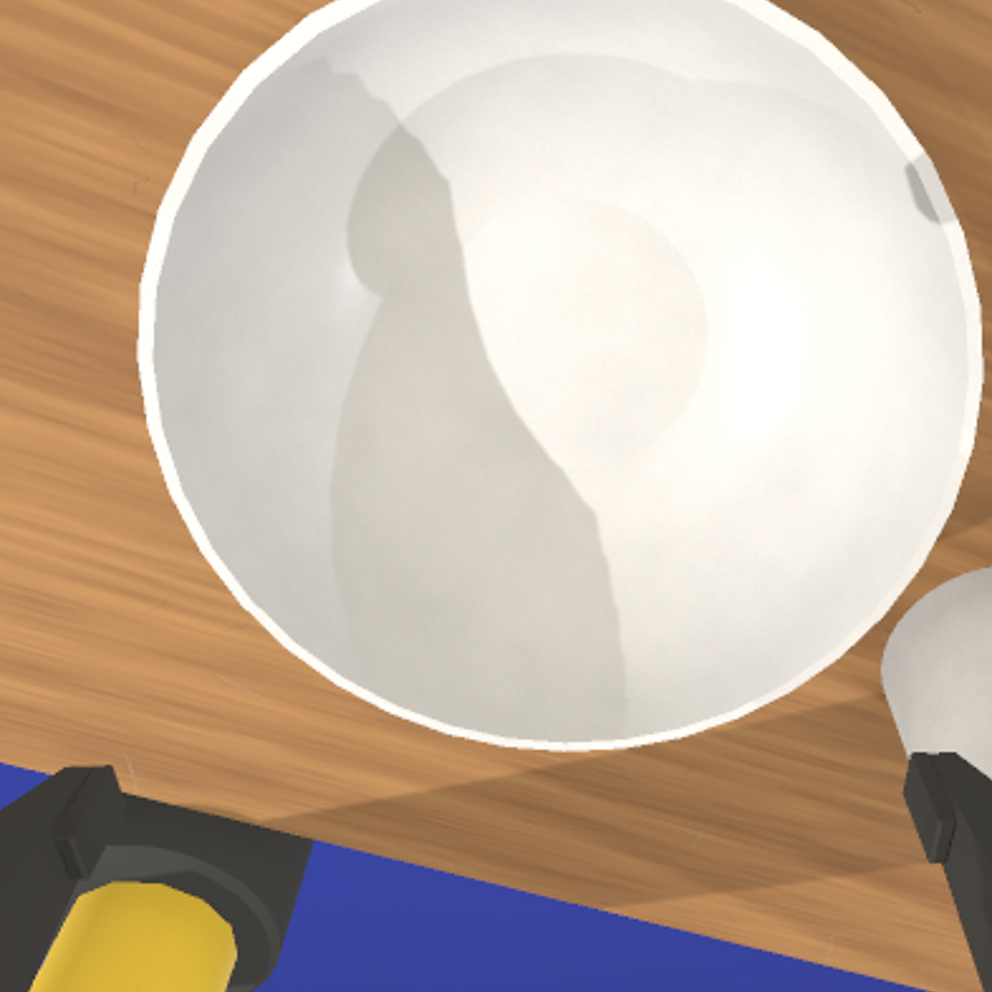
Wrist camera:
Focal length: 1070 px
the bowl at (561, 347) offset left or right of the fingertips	Right: 0.4 cm
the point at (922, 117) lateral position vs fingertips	Right: 9.1 cm
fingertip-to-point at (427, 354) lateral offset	Left: 3.1 cm
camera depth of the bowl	27.9 cm
